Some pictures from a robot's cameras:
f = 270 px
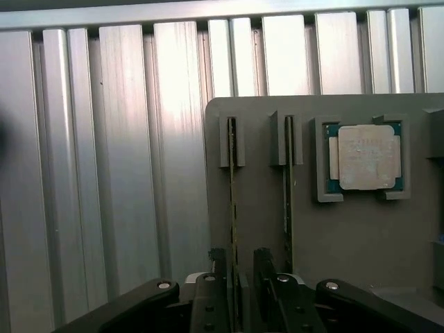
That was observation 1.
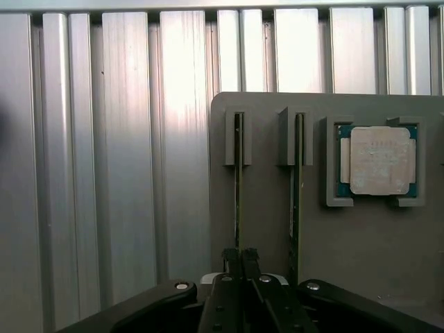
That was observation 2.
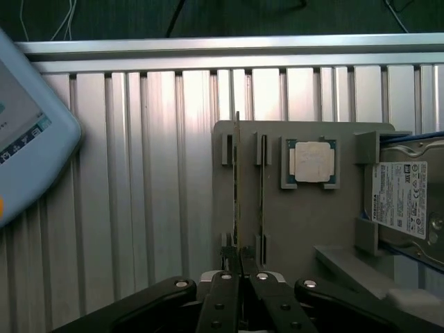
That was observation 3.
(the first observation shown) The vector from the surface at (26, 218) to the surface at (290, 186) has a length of 7.3 inches.
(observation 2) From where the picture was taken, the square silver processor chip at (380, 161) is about 6.7 inches away.
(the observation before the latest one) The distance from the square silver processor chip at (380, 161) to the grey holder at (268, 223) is 3.2 inches.
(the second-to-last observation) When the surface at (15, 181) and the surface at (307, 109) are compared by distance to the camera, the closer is the surface at (307, 109).
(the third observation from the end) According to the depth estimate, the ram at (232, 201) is 6.9 inches from the camera.
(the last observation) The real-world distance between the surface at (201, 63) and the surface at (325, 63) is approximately 5.6 inches.
